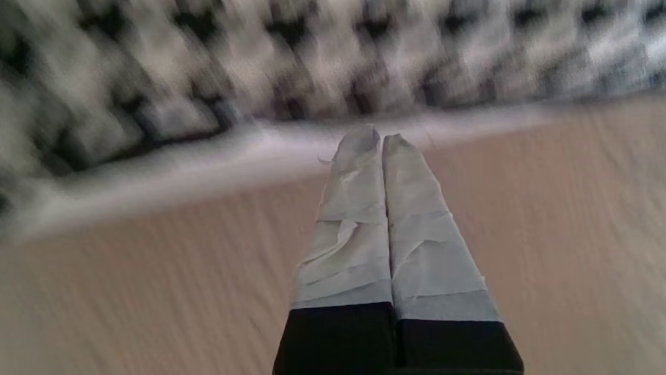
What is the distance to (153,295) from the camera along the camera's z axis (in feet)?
0.875

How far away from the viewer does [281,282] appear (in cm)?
28.9

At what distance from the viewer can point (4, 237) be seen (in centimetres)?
23.9

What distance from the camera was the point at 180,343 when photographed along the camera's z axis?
276mm

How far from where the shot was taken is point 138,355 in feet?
0.883
